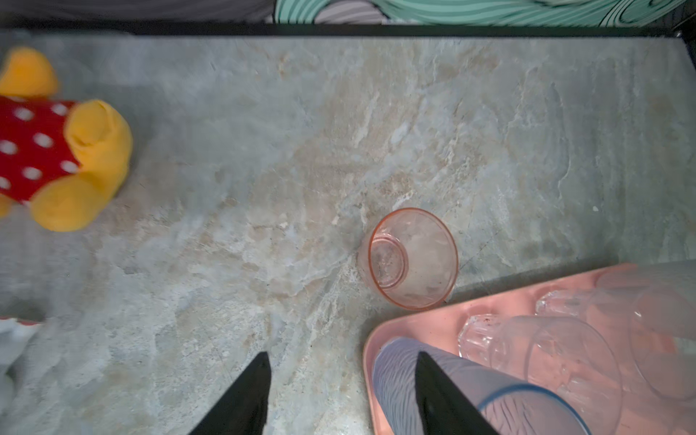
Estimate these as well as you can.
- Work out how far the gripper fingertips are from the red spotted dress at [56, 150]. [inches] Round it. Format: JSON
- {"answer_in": 10}
